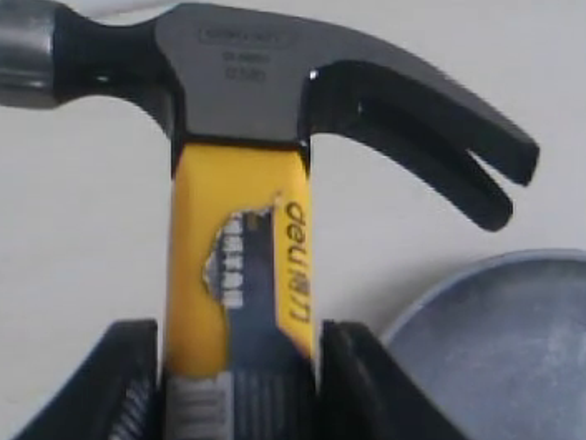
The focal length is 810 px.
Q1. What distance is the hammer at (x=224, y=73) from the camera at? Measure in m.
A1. 0.125 m.

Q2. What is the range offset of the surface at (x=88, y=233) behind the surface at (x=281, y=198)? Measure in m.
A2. 0.241 m.

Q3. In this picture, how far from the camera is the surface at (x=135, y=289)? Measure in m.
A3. 0.354 m.

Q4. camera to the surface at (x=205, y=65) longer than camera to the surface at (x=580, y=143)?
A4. No.

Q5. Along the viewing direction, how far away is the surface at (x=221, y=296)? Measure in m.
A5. 0.105 m.

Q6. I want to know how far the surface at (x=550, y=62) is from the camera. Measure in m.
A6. 0.412 m.

